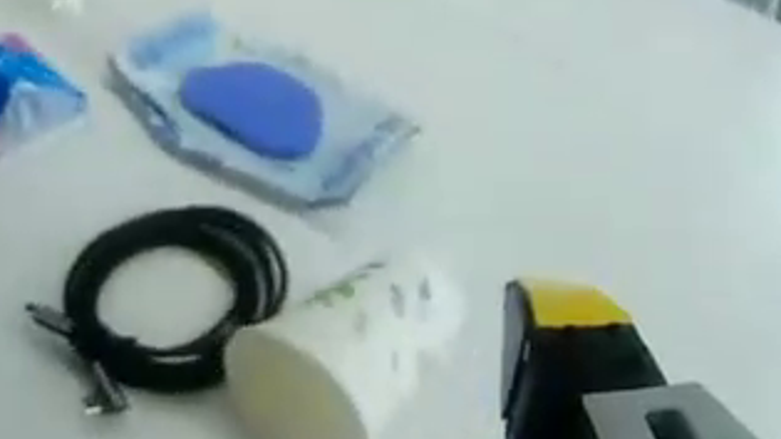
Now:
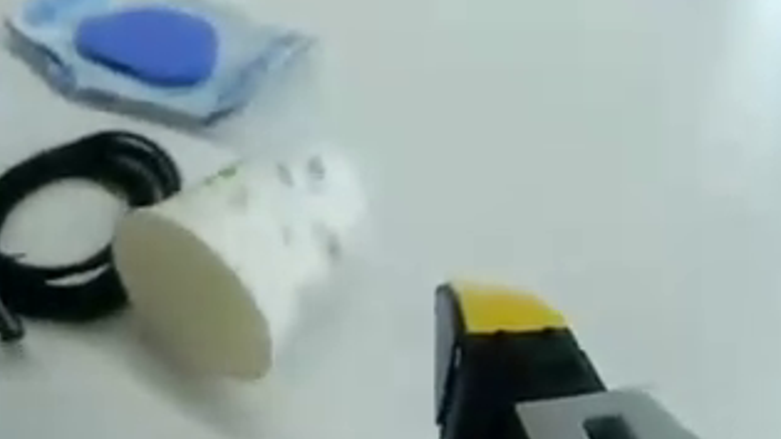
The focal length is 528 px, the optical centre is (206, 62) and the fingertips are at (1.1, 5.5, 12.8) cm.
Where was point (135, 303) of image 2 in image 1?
[231, 385]
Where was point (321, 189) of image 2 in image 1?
[428, 314]
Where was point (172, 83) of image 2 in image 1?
[276, 155]
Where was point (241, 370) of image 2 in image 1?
out of view
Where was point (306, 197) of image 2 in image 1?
[415, 322]
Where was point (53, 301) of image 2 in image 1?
[154, 376]
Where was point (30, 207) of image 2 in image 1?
[130, 273]
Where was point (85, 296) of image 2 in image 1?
[185, 374]
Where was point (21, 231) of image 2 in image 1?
[120, 300]
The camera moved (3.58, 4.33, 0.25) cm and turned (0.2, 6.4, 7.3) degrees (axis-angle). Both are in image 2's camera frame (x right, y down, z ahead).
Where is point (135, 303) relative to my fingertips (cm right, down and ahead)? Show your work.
In image 1: (231, 385)
Lens distortion: too large to triangulate
Depth ≈ 18.3 cm
Right of the camera ≈ -2.7 cm
Down from the camera ≈ 9.1 cm
Offset = (right, down, depth) - fingertips = (-2.7, 9.1, 18.3) - (1.1, 5.5, 12.8) = (-3.8, 3.6, 5.5) cm
If I closed now, would that point be between the fingertips? no
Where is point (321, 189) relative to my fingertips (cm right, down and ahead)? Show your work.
In image 1: (428, 314)
Lens distortion: too large to triangulate
Depth ≈ 18.1 cm
Right of the camera ≈ 4.1 cm
Down from the camera ≈ 4.5 cm
Offset = (right, down, depth) - fingertips = (4.1, 4.5, 18.1) - (1.1, 5.5, 12.8) = (3.0, -1.0, 5.3) cm
If I closed now, would that point be between the fingertips? no
